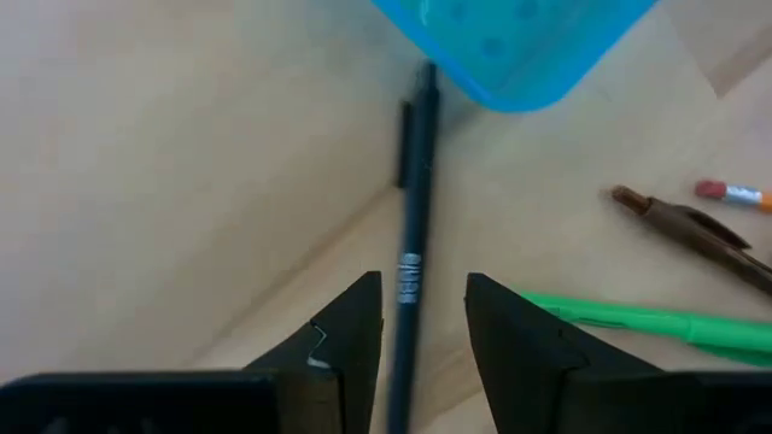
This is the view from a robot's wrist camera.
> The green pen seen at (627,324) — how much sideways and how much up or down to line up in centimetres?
right by 8.4, down by 3.6
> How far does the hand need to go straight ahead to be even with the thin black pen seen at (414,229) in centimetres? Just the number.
3.9
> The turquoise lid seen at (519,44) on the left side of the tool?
no
